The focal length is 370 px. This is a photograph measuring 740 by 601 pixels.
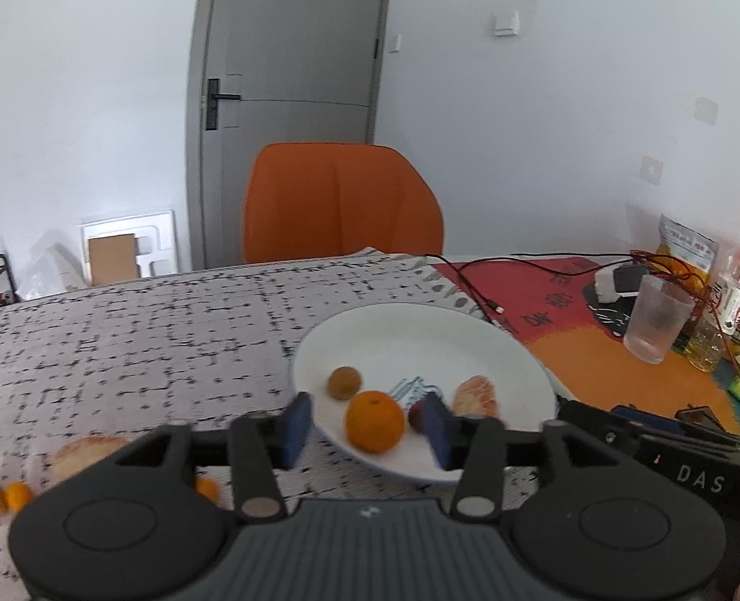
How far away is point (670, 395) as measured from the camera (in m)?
0.321

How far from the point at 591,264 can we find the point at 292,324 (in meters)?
0.674

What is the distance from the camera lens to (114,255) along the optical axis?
4.338 ft

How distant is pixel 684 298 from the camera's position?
0.364 metres

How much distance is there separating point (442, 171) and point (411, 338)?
42.16 inches

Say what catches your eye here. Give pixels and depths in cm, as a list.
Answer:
- black-flecked cloth (127, 339): 30.9 cm

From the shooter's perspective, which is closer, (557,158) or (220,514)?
(220,514)

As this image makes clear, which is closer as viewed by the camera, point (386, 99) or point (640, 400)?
point (640, 400)

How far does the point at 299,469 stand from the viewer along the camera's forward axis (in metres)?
0.218

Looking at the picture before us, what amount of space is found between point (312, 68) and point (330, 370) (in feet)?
5.167

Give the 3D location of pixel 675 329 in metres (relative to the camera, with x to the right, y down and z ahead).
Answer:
(0.394, 0.033, 0.348)

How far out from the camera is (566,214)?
816 mm

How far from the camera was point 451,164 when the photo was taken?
1204 millimetres

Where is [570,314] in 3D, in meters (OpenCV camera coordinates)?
(0.292, 0.018, 0.478)

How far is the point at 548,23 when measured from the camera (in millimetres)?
689

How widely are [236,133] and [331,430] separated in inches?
60.29

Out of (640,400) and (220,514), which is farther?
(640,400)

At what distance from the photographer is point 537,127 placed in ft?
2.761
